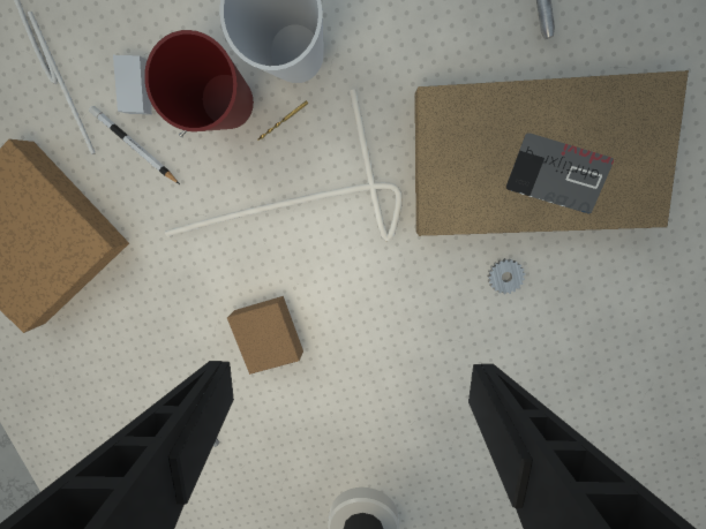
Please report the distance between the lens and the cup near [276, 31]. Use a full sentence.
Answer: The distance between the lens and the cup near [276, 31] is 0.380 m.
Is it the gear near [510, 281] or the box near [562, 111] that's farther from the camera? Use a full sentence.
Answer: Of the two, the gear near [510, 281] and the box near [562, 111], the farther is the gear.
The card near [558, 173] — depth? Use a full sentence.
Answer: The camera is separated from the card near [558, 173] by 0.369 m.
What's the depth of the surface at [479, 5] in this frame? Use a full sentence.
Answer: The camera sees the surface at [479, 5] at a depth of 0.372 m.
How far off is the surface at [150, 250] from whoever took this picture? Use a full sentence.
Answer: The distance between the lens and the surface at [150, 250] is 0.443 m.
Give me the range from the camera to the surface at [590, 322]. Use a full sentence.
Answer: From the viewpoint of this photo, the surface at [590, 322] is 0.431 m away.
depth from camera for the surface at [252, 148]
Use a full sentence.
Answer: In camera coordinates, the surface at [252, 148] has a depth of 0.412 m.
